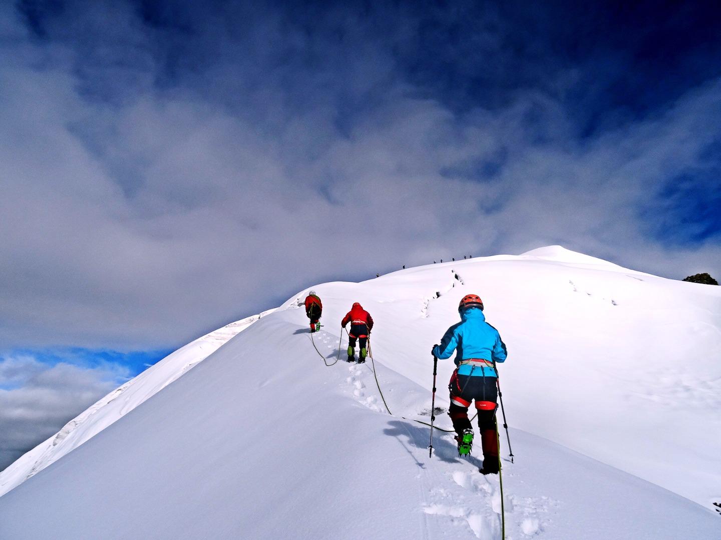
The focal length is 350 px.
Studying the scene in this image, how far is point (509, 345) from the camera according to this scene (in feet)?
61.6

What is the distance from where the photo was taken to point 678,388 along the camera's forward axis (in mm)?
15398

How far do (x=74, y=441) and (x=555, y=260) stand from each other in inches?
2880

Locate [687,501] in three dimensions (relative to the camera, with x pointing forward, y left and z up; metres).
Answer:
(4.48, -4.17, -2.95)

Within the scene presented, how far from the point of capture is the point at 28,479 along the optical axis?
10.5m

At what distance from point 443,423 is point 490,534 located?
3138 mm

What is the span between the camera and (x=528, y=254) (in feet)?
161

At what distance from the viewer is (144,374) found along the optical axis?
58.2 m

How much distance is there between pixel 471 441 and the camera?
4684 millimetres

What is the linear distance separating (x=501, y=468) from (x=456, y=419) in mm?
938

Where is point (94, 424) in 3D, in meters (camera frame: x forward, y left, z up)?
(53.00, 40.07, -23.33)

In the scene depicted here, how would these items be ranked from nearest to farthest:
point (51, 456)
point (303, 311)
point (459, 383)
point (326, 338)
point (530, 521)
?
point (530, 521) → point (459, 383) → point (326, 338) → point (303, 311) → point (51, 456)

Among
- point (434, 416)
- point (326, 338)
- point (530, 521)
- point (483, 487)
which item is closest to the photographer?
point (530, 521)

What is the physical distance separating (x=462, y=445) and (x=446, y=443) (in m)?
1.04

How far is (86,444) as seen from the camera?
12.8m

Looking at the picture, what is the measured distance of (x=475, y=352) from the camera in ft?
17.0

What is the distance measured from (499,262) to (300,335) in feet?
76.4

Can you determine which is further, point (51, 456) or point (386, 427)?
point (51, 456)

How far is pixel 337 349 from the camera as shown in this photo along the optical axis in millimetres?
12461

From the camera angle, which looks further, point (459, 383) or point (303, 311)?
point (303, 311)

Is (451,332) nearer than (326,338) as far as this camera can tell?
Yes

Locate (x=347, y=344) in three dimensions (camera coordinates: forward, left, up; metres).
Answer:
(13.41, 0.49, -2.85)

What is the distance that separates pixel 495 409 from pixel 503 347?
975 millimetres
